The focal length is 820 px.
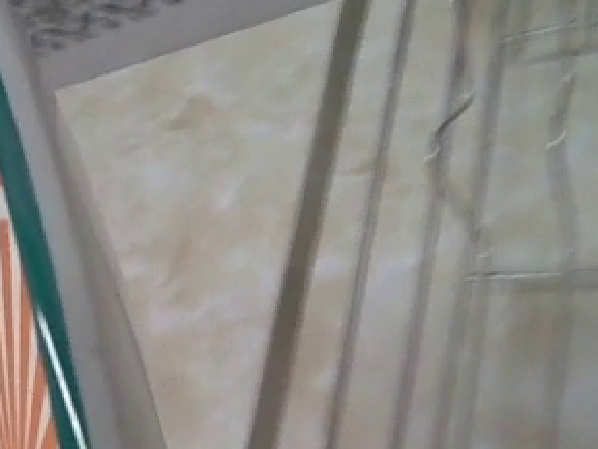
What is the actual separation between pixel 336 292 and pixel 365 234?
3.1 centimetres

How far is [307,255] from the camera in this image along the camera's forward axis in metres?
0.425

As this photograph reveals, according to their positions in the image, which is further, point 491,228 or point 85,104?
point 85,104

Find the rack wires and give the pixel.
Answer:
[495,238]

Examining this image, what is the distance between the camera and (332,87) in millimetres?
464

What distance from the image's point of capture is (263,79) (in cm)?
50.0

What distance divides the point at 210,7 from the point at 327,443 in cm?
28.2

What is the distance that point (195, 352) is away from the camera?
0.441m

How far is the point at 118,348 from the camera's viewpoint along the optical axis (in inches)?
2.40

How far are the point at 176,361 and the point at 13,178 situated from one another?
398mm

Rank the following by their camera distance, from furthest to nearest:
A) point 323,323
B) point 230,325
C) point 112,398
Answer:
1. point 230,325
2. point 323,323
3. point 112,398

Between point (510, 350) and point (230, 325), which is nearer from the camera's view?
point (510, 350)

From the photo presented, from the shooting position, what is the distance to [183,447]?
418 millimetres

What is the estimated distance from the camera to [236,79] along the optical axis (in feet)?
1.687

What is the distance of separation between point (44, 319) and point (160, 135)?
49.4 cm

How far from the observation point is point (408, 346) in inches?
14.51

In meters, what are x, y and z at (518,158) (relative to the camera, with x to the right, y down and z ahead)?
(0.093, -0.027, 0.378)

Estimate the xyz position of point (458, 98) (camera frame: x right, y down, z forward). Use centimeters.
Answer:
(7.3, -5.8, 41.1)
